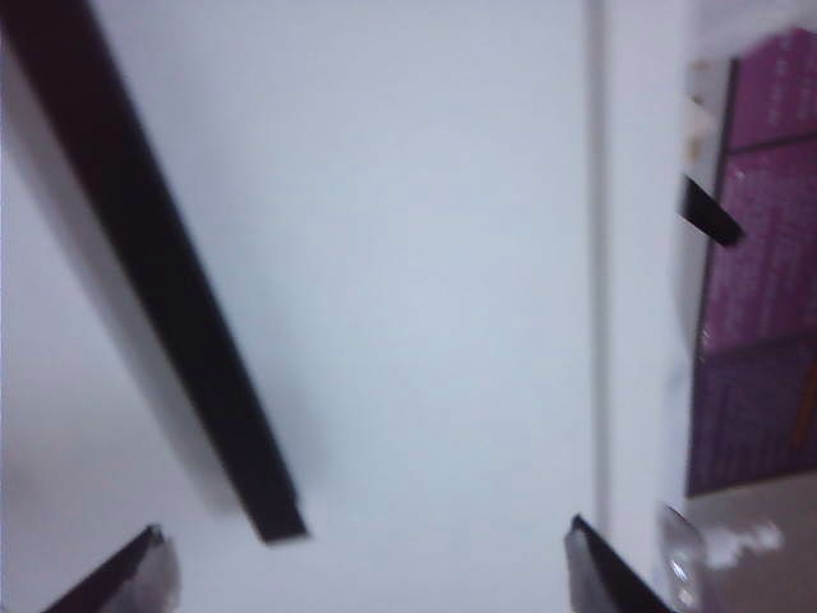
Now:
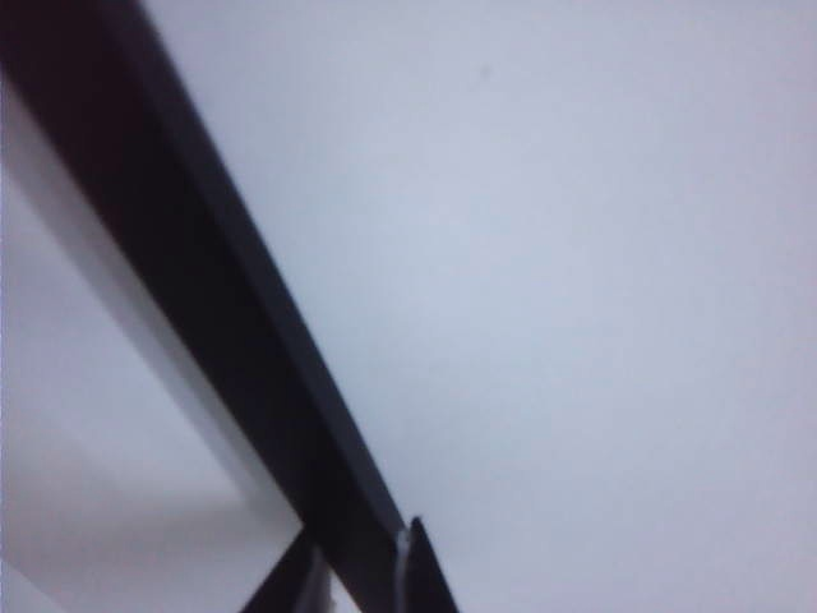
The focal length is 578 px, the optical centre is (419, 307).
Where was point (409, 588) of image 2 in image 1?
on the gripper
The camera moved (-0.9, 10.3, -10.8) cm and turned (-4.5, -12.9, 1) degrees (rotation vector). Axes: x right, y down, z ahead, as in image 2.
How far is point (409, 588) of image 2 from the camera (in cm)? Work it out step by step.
Same point in image 1: it moves with the camera, so can't triangulate
Estimated depth ≈ 8.0 cm
